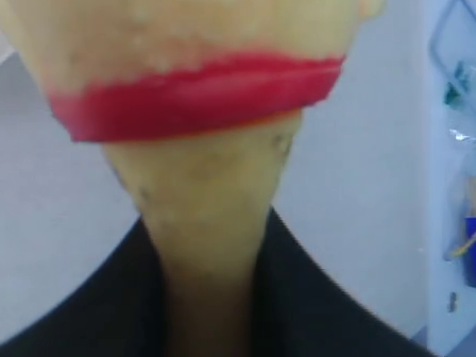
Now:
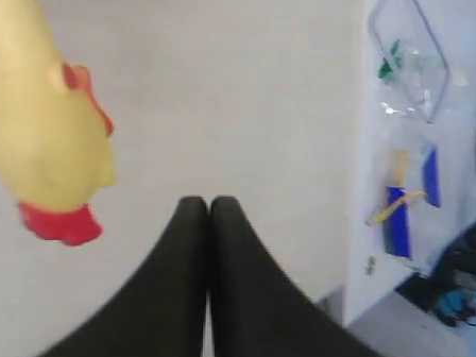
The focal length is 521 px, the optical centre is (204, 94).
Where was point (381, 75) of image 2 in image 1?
[448, 101]
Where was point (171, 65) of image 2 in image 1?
hidden
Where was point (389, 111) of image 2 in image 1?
[459, 137]
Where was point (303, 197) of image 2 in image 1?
[375, 236]
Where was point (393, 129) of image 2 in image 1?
[466, 155]
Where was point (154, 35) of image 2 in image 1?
hidden
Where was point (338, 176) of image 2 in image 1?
[411, 210]
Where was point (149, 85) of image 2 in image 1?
hidden
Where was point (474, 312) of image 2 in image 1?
out of view
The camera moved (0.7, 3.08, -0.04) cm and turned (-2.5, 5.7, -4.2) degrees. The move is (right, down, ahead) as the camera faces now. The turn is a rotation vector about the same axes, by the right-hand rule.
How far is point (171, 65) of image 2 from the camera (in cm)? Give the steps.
In image 1: hidden, so can't triangulate
Depth by eye ≈ 53.9 cm
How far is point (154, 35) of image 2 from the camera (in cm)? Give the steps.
In image 1: hidden, so can't triangulate
Depth by eye ≈ 51.6 cm
